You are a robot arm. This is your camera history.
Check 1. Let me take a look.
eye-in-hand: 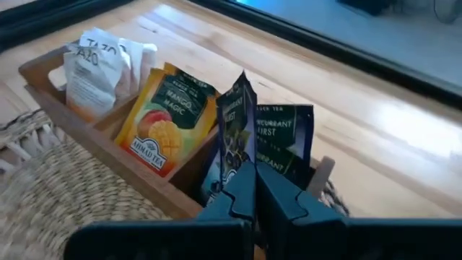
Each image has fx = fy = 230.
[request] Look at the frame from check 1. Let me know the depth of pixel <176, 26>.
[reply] 39.4 cm
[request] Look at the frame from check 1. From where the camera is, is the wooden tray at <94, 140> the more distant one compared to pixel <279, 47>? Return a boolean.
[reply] False
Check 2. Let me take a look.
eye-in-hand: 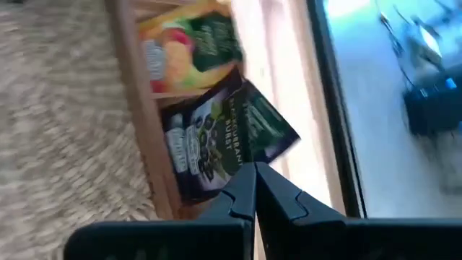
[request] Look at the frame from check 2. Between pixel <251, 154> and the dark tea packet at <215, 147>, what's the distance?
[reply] 2.7 cm
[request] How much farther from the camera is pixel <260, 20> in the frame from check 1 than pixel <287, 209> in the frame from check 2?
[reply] 31.5 cm
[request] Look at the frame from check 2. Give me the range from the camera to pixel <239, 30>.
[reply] 28.8 cm
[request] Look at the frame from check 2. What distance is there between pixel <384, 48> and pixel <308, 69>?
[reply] 265.1 cm
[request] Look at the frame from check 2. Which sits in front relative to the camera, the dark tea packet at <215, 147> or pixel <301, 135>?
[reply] The dark tea packet at <215, 147>
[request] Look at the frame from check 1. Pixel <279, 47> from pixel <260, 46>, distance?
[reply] 2.8 cm
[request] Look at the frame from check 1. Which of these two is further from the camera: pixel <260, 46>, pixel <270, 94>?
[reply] Pixel <260, 46>
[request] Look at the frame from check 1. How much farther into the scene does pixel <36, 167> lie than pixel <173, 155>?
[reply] 3.7 cm
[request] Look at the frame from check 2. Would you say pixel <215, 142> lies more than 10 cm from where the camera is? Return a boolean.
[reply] True
